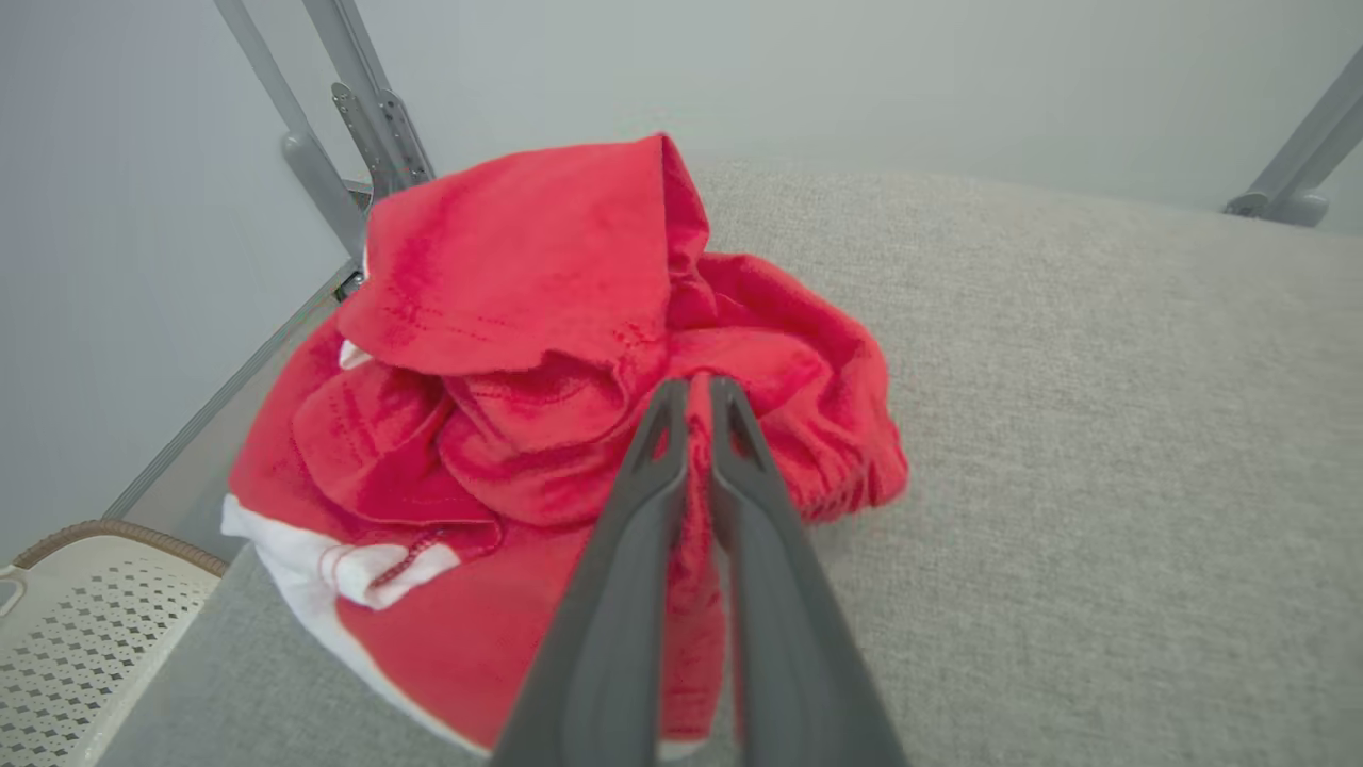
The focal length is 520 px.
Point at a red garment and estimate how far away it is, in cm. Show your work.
Position in the image: (511, 265)
Edges: (372, 688), (714, 252)
Span in pixels = √((714 - 372)² + (688 - 252)²) = 554 px
Real span ≈ 15.8 cm
Depth = focal length · real span / span in pixels = 520 · 15.8 / 554 = 14.8 cm
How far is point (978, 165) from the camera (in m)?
0.521
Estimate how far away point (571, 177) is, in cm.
16.1
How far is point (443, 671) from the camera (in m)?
0.122
